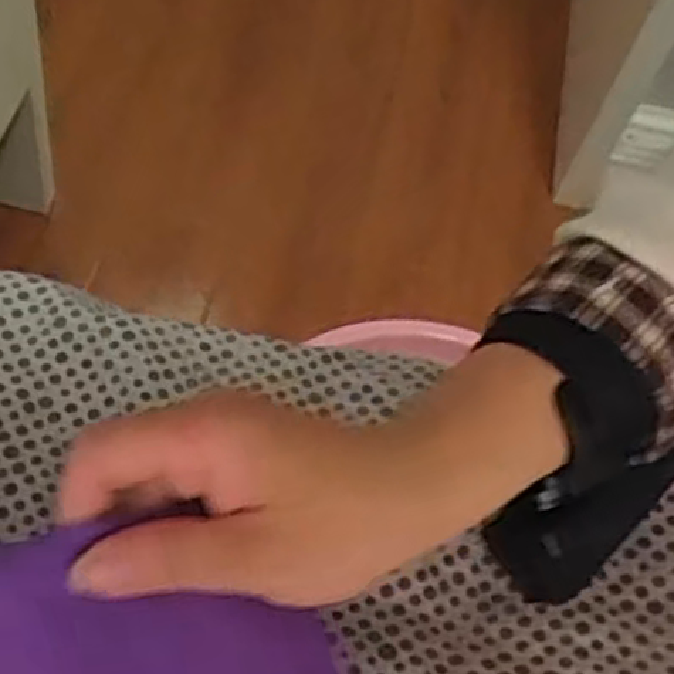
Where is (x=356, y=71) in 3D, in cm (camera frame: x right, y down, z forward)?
(2.6, -42.7, 164.6)

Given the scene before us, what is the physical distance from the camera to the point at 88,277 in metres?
1.375

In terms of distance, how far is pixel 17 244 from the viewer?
1305 mm

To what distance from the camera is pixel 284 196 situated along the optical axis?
1.534 meters

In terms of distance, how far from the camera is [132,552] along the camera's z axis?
26.3 centimetres

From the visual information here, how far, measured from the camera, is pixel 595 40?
1779 millimetres

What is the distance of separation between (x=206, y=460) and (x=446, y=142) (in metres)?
1.446

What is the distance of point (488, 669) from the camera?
1.116 ft

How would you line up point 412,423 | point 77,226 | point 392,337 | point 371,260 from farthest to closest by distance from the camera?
point 371,260, point 77,226, point 392,337, point 412,423

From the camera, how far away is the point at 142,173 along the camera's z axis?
1.395 meters

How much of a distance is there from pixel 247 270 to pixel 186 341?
44.25 inches

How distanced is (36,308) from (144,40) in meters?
1.122

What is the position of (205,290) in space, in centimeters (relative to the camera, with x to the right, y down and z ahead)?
(-20.2, -7.1, 148.5)

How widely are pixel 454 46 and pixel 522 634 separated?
56.75 inches

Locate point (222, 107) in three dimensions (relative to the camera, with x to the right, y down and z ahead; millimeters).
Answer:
(-178, -347, 1509)

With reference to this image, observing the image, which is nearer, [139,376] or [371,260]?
[139,376]

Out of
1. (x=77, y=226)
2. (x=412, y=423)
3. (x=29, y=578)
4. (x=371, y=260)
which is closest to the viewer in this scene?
(x=29, y=578)

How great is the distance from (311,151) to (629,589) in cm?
126.2

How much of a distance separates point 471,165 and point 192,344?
1.329 metres

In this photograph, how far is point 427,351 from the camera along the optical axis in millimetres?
1056

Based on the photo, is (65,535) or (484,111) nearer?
(65,535)

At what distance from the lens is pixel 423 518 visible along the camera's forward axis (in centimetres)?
28.2

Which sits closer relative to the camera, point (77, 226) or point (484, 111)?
point (77, 226)
